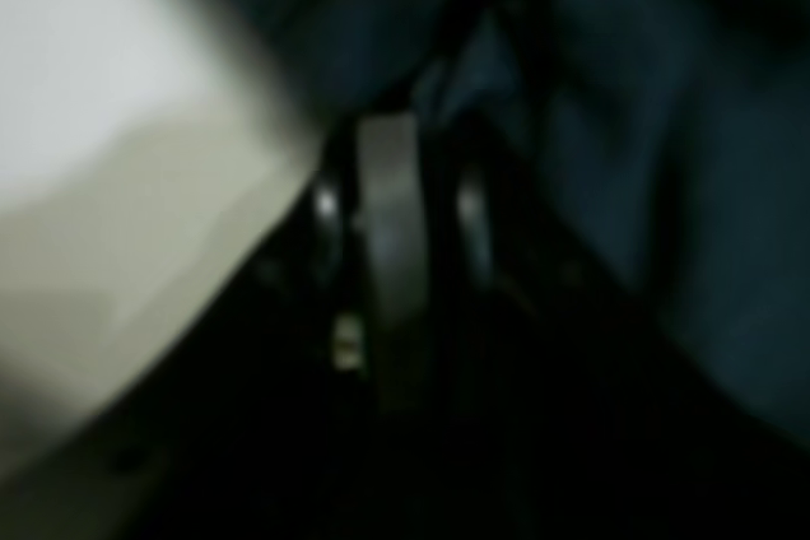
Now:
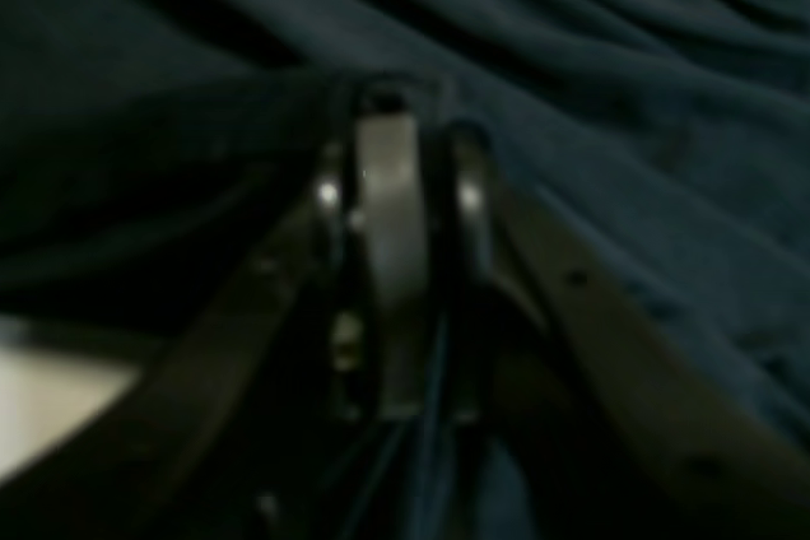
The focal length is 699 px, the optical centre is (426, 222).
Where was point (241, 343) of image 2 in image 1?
on the gripper
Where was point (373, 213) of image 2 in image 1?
moved
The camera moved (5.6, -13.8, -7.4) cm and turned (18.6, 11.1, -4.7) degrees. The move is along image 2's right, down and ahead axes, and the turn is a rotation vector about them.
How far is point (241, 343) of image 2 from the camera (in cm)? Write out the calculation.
Same point in image 1: it moves with the camera, so can't triangulate
Depth by eye ≈ 7.2 cm
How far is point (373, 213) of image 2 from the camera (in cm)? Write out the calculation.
Same point in image 1: it moved, so can't triangulate
Depth by eye ≈ 10.0 cm
